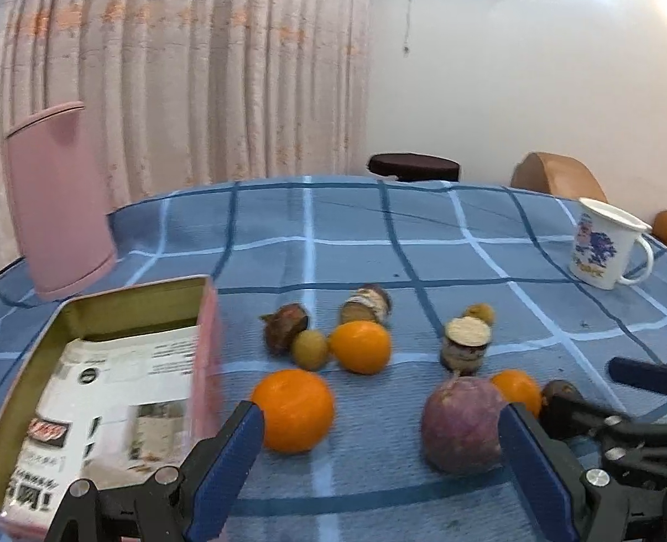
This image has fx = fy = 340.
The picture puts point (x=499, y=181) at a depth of 2367 mm.
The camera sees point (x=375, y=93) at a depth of 2405 mm.
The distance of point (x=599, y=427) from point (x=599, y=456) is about 67 mm.
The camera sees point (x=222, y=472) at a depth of 76 mm.
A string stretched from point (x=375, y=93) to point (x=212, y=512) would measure 2779 mm.
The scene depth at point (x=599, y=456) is 138 mm.
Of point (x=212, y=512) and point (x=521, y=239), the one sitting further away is point (x=521, y=239).
